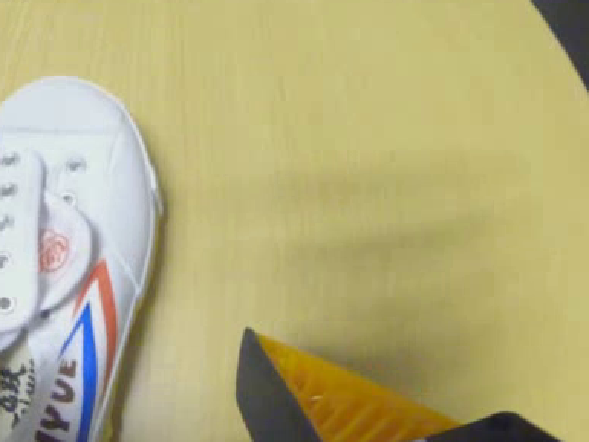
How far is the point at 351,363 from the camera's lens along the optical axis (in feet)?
0.746

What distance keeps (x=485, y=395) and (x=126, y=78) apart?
0.285m

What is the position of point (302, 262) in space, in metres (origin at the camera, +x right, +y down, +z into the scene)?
(0.004, 0.023, 0.242)

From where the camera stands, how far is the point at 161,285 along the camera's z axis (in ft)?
0.735

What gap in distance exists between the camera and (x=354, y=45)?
31.0 cm

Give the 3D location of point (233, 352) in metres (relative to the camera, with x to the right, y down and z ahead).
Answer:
(-0.024, 0.068, 0.219)

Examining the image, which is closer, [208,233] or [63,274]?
[63,274]

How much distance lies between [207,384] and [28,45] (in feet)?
0.844

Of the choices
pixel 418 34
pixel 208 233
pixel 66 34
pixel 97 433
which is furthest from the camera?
pixel 418 34

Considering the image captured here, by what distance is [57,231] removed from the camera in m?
0.180

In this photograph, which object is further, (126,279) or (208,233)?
(208,233)

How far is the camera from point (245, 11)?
310 millimetres

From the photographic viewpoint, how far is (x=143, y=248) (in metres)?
0.194

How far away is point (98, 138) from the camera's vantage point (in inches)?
8.07

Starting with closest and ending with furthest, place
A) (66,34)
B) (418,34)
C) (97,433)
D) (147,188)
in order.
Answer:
(97,433)
(147,188)
(66,34)
(418,34)

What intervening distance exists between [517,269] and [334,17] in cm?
21.8

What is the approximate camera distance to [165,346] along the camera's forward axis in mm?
214

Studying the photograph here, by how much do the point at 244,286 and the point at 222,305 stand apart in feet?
0.046

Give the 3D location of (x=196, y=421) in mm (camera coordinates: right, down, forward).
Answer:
(-35, 102, 204)

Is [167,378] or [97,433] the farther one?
[167,378]

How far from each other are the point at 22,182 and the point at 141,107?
100 mm

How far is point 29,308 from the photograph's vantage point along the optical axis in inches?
6.38

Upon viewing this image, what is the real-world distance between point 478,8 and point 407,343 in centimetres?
29.7
